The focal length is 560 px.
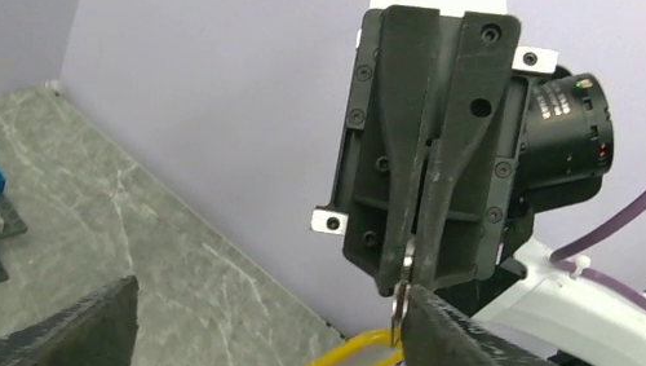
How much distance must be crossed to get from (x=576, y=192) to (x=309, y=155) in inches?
20.79

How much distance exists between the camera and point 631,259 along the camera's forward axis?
28.59 inches

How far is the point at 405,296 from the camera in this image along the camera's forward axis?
0.148 meters

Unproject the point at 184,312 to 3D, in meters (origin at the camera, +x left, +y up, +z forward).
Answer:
(0.193, -0.180, 0.754)

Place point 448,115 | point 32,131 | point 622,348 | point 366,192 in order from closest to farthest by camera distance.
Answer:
point 448,115 < point 366,192 < point 622,348 < point 32,131

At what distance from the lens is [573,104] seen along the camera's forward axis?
0.295 m

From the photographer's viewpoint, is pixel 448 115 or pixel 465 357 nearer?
pixel 465 357

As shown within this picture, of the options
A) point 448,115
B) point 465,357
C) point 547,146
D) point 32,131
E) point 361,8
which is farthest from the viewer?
point 32,131

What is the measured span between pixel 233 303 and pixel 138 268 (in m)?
0.146

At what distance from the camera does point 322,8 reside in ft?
2.417

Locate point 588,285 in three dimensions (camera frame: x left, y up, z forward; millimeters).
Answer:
(-186, -72, 395)

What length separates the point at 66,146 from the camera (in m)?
0.859

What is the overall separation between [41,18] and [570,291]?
82.0 centimetres

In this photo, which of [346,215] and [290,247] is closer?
[346,215]

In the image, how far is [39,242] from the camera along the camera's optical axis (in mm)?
713

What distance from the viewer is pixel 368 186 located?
0.745 feet

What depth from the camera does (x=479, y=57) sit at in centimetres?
21.2

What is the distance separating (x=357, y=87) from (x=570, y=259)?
25.0cm

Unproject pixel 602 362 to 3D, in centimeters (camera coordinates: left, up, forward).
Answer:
(-20.9, -13.5, 41.8)

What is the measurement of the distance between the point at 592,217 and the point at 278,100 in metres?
0.446

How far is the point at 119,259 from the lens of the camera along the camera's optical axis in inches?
29.93

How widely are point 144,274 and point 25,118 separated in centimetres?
32.7

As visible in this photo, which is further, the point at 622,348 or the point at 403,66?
the point at 622,348
